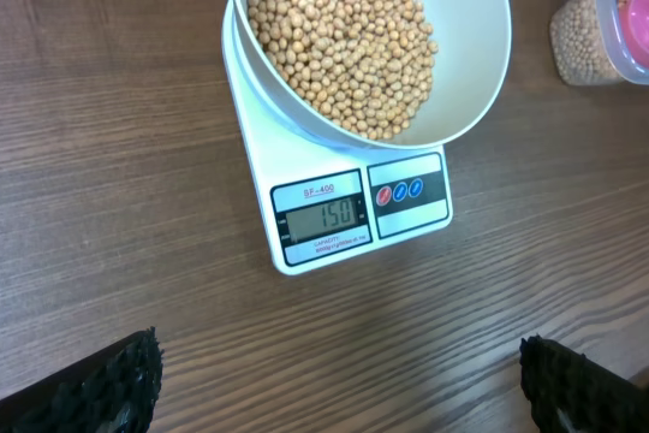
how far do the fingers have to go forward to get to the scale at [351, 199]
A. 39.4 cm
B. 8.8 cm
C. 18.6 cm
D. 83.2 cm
C.
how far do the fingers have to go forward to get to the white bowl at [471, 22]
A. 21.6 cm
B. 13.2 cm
A.
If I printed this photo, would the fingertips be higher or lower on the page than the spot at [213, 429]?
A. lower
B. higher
B.
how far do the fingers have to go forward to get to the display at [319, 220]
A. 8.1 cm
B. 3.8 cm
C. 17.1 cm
C.
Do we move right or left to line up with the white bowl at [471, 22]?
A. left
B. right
B.
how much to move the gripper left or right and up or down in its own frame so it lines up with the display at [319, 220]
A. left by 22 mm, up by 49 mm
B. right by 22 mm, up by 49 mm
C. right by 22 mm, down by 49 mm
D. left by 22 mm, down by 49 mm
D.
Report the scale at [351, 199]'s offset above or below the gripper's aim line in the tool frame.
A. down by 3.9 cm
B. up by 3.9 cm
A.
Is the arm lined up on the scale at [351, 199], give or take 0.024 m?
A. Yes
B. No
B.
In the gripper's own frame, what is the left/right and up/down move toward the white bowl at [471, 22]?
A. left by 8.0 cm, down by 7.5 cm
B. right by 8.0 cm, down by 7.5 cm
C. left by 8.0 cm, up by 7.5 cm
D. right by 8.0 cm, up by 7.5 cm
D.
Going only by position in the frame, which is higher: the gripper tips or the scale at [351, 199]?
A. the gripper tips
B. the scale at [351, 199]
B.
